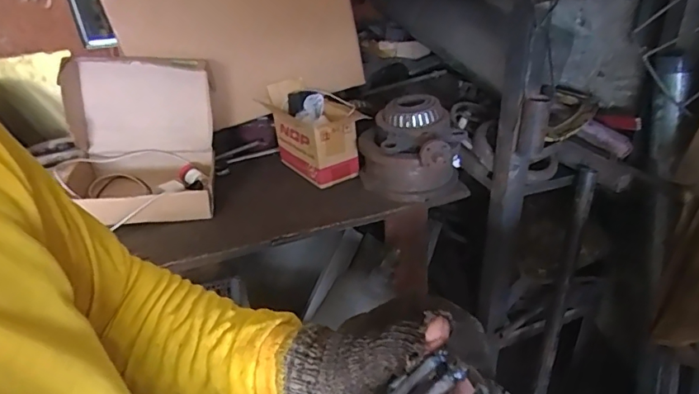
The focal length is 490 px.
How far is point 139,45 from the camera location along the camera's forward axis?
140.7 centimetres

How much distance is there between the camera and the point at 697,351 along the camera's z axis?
0.958 meters

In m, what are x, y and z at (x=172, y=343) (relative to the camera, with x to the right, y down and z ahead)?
(-0.120, 0.099, 0.342)

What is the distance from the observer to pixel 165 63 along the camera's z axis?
1050 millimetres

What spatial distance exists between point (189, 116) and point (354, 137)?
369mm

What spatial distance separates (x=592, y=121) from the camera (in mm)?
1129

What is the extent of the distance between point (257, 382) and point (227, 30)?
1.254 meters

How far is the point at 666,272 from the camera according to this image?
0.982 m

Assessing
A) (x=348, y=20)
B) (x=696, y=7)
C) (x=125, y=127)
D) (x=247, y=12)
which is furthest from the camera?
(x=247, y=12)

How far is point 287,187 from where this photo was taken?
1.162 m

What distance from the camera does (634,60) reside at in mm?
1094

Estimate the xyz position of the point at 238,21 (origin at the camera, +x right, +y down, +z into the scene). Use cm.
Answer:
(-30.4, -48.6, 138.4)

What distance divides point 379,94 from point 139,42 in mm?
686

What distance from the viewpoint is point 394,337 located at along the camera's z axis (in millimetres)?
250

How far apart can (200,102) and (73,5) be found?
0.801 meters

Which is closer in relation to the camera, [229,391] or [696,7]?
[229,391]

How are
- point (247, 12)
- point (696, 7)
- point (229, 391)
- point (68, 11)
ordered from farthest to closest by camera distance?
1. point (68, 11)
2. point (247, 12)
3. point (696, 7)
4. point (229, 391)

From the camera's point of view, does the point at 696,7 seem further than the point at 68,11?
No

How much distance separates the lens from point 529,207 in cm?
134.0

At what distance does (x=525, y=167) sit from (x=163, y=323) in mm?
820

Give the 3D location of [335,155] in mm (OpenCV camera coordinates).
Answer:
(-29, -91, 1088)

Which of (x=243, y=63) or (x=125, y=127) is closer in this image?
(x=125, y=127)

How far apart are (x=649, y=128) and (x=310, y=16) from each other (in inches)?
34.16
